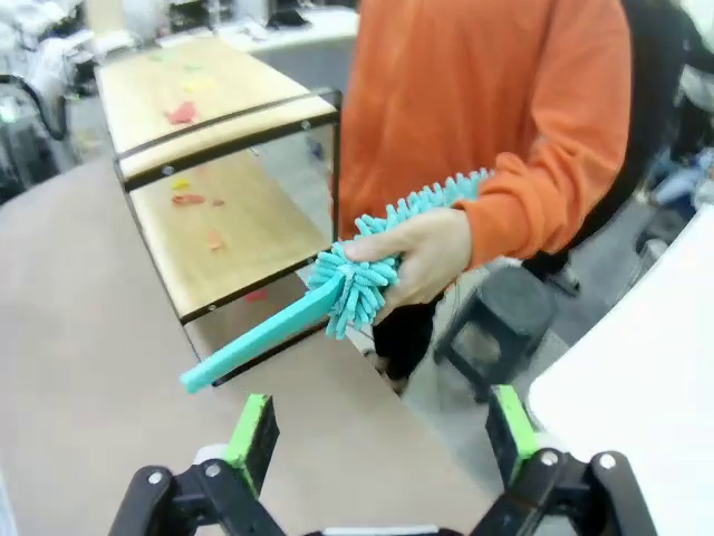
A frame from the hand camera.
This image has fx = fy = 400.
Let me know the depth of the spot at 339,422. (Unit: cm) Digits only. 50.7
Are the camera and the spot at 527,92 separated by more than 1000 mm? no
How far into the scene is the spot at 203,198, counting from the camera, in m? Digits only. 0.543
